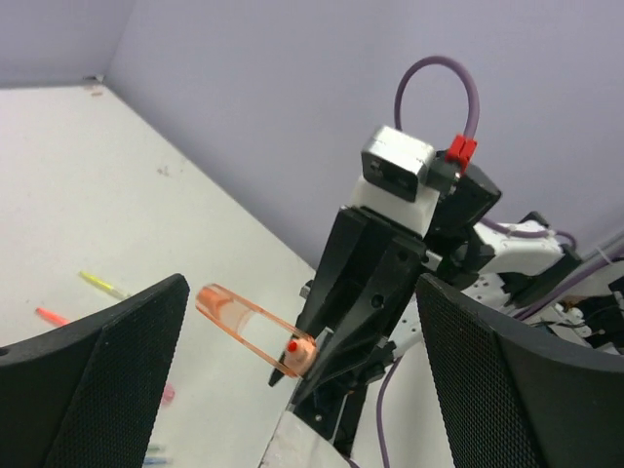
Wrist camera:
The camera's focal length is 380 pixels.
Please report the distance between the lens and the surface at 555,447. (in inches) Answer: 2.7 in
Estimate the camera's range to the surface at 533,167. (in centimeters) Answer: 68.9 cm
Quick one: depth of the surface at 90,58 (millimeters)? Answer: 801 mm
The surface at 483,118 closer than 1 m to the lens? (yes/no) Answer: yes
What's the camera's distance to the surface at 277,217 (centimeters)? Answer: 88.3 cm
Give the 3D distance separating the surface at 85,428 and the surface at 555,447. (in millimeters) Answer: 97 mm
